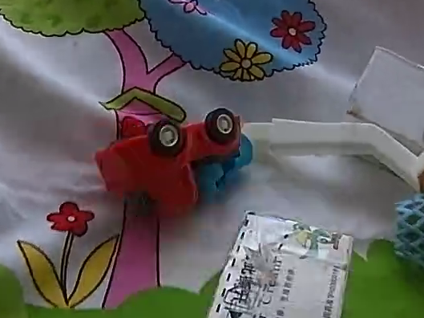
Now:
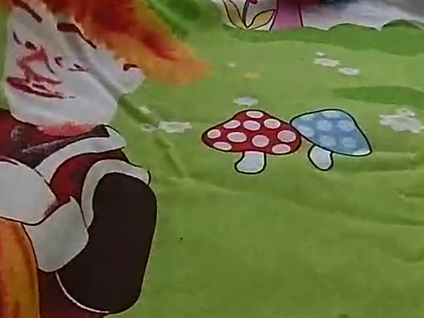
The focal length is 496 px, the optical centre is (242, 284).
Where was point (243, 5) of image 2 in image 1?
[61, 248]
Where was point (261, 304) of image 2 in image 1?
out of view
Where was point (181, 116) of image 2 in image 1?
out of view
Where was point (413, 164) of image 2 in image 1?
out of view
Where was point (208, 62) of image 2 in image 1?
out of view
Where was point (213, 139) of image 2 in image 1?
out of view
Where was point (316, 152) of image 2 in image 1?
out of view
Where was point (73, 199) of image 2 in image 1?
out of view
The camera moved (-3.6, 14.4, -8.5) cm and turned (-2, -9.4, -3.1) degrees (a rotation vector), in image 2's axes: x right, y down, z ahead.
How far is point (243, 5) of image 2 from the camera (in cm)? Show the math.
Same point in image 1: (61, 248)
Lens distortion: too large to triangulate
Estimated depth ≈ 26.1 cm
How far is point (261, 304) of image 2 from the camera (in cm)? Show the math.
Same point in image 1: out of view, so can't triangulate
Estimated depth ≈ 14.0 cm
